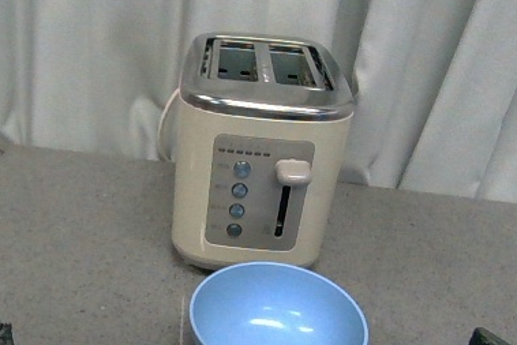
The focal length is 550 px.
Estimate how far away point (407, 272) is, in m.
0.570
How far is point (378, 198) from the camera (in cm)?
70.1
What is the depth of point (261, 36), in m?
0.622
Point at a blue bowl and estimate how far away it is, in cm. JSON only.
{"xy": [280, 332], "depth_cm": 46.7}
